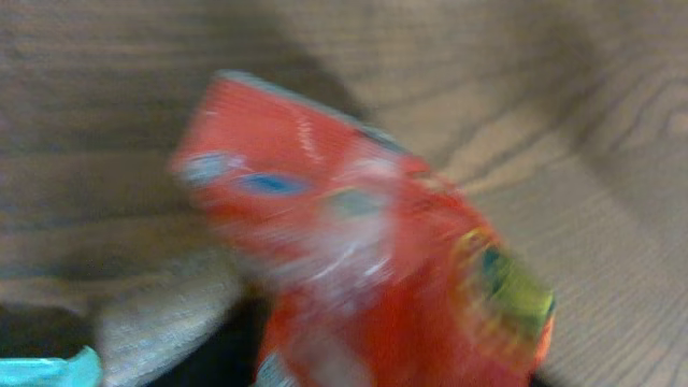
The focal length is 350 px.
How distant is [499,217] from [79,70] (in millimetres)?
205

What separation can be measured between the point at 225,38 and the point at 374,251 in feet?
0.35

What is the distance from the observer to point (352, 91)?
166 mm

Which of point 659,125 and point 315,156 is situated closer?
point 315,156

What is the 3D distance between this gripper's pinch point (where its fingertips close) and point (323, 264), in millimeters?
16

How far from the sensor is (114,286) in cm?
12.1

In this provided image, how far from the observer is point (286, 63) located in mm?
153

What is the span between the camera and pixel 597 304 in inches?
9.00

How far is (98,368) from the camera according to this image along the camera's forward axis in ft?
0.38

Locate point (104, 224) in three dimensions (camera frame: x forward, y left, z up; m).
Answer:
(0.121, 0.085, -0.011)

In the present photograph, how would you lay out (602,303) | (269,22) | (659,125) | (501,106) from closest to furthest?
(269,22) < (501,106) < (602,303) < (659,125)

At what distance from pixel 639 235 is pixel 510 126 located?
14.6 cm

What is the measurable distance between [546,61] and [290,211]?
0.704 ft

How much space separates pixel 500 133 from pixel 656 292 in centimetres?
18.6

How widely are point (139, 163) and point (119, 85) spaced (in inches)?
1.16

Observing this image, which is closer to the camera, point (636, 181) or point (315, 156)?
point (315, 156)

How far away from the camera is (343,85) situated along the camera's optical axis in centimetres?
16.4

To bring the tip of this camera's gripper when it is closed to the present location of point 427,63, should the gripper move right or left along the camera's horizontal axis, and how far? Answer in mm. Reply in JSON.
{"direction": "right", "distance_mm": 44}

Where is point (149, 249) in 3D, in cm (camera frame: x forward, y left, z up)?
(12.6, 7.1, -2.0)

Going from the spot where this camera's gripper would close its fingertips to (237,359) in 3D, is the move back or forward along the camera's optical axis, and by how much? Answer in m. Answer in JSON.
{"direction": "back", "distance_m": 0.023}

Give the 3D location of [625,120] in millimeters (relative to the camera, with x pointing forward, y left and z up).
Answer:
(261, -210, 55)

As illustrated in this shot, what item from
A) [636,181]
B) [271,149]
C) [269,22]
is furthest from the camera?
[636,181]

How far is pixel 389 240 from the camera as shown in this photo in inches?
4.04

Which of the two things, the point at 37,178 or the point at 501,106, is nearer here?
the point at 37,178

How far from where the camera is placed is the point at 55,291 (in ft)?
0.37

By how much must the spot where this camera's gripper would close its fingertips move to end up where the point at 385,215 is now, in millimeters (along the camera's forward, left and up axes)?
(9, -12, 27)

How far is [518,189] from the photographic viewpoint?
207 millimetres
